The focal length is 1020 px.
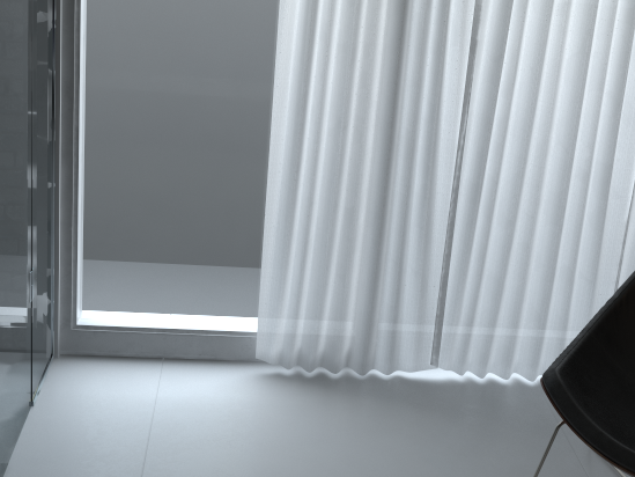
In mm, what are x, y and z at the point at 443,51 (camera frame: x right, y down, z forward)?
(389, -578, 3124)

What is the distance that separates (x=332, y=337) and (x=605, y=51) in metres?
1.30

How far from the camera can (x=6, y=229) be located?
8.68 feet

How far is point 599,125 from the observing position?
3.31 meters

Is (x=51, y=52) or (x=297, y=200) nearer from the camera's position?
(x=51, y=52)

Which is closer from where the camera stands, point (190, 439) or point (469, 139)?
point (190, 439)

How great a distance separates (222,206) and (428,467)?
109 centimetres

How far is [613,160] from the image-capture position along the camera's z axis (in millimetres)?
3280

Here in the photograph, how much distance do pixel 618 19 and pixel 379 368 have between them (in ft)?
4.63

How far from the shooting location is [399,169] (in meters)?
3.32

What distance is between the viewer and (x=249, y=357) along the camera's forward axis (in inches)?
140

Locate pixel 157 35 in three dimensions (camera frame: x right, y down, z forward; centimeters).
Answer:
(-50, -64, 323)

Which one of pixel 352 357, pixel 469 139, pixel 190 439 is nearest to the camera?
pixel 190 439

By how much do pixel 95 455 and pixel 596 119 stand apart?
185 centimetres

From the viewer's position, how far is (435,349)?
3.52 m

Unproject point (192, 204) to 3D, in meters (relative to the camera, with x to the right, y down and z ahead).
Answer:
(-0.41, -0.11, 3.42)

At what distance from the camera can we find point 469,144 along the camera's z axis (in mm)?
3308

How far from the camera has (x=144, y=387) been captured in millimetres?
3337

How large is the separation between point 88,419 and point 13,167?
853 millimetres

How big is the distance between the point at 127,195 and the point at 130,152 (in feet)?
0.48

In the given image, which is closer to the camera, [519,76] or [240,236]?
[519,76]

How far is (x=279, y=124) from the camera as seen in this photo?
10.6 feet

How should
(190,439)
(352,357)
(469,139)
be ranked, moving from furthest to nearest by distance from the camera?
(352,357) → (469,139) → (190,439)
